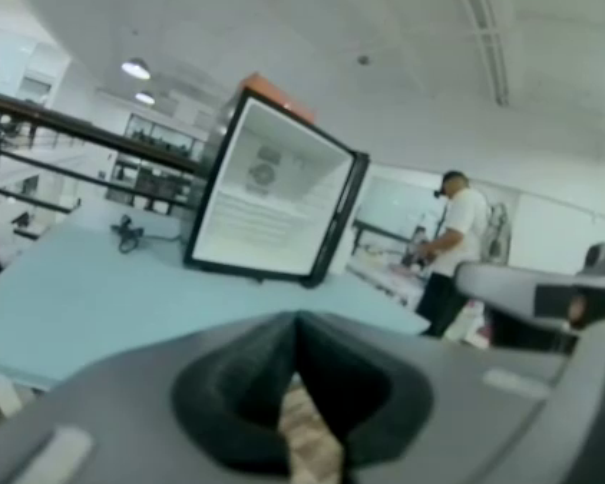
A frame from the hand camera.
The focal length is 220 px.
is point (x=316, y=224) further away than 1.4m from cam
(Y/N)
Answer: N.
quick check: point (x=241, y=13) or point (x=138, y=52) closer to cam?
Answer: Looks like point (x=241, y=13).
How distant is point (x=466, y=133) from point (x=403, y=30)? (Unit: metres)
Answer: Looks like 1.82m.
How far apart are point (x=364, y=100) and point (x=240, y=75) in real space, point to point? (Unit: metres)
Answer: Around 2.56m.
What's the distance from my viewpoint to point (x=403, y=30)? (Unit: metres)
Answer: I'd estimate 1.85m.
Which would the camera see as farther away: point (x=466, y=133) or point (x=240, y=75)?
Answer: Point (x=240, y=75) is more distant.
